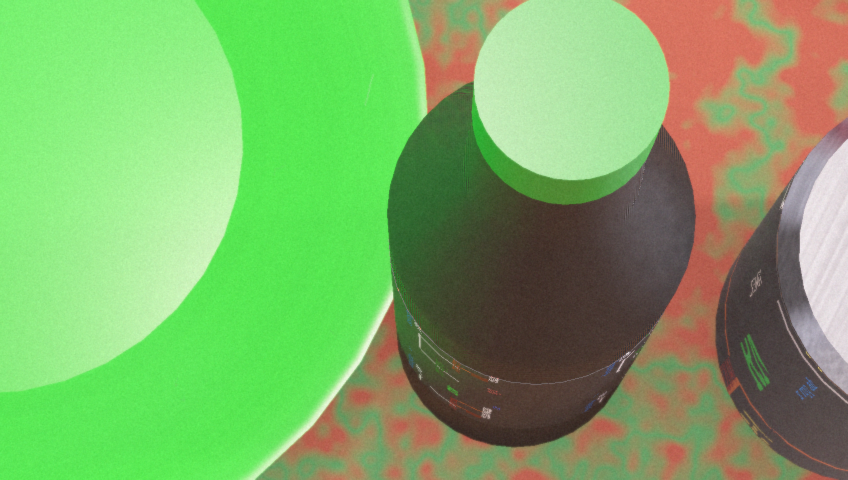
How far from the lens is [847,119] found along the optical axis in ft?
1.537

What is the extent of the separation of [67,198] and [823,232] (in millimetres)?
206

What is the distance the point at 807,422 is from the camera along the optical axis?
1.653ft

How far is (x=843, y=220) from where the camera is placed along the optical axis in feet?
1.511

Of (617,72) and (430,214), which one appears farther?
(430,214)

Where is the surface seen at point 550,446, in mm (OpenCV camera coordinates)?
(32, 52, 561)

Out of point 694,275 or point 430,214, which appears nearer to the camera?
point 430,214

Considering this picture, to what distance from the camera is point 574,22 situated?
343 mm

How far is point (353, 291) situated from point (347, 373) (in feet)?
0.069

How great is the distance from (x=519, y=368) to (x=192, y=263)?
0.158 m

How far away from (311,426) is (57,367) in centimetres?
6.6

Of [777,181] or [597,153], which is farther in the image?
[777,181]

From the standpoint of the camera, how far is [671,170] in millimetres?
417

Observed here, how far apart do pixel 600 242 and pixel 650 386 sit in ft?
0.588

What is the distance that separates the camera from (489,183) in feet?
1.206

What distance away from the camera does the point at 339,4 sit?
56.8 cm

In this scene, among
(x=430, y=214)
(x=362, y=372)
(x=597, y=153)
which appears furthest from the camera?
(x=362, y=372)

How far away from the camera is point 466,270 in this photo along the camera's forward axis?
1.333 feet

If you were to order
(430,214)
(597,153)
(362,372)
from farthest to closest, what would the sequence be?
(362,372) > (430,214) > (597,153)

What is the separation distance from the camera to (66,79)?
57.7 cm

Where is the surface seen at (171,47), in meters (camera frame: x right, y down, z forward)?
(-0.066, -0.050, 0.578)

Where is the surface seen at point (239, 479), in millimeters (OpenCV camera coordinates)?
(-45, 58, 538)

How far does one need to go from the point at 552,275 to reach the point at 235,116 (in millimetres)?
196
